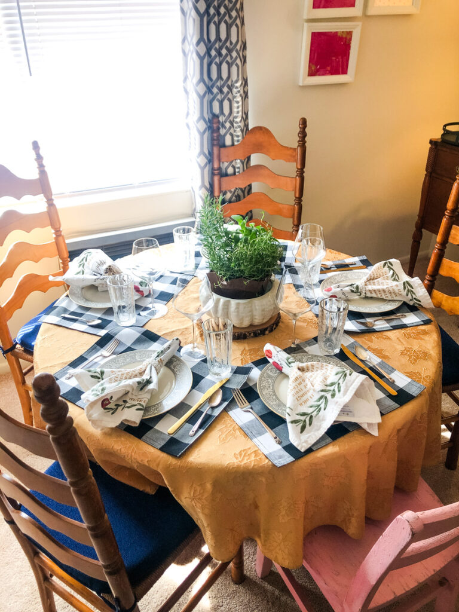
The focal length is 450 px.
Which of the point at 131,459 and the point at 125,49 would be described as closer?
the point at 131,459

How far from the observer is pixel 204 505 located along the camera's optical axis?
96 centimetres

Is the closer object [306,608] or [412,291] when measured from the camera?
[306,608]

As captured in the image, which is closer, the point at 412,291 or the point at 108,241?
the point at 412,291

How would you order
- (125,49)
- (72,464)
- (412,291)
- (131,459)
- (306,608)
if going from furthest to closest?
(125,49)
(412,291)
(306,608)
(131,459)
(72,464)

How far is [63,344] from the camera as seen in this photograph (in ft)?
4.22

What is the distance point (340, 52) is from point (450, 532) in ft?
7.77

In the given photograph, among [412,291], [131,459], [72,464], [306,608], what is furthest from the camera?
[412,291]

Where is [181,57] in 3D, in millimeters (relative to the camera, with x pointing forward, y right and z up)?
(2064, -221, 1146)

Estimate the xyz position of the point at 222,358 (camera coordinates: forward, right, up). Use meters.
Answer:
(1.12, -0.02, -0.13)

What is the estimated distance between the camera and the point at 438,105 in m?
2.89

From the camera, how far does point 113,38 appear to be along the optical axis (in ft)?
6.70

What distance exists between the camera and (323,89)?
97.5 inches

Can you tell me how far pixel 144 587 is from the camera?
1022 mm

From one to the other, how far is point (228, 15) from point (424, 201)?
154cm

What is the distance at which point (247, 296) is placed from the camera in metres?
1.24

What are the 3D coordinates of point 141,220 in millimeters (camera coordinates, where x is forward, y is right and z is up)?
(2410, -470, 458)

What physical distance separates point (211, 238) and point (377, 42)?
6.48 feet

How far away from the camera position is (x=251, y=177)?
2.21 meters

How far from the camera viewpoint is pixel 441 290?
3047mm

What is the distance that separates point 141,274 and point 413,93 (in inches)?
89.3

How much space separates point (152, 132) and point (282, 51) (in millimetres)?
781

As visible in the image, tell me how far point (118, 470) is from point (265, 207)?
1.50 meters
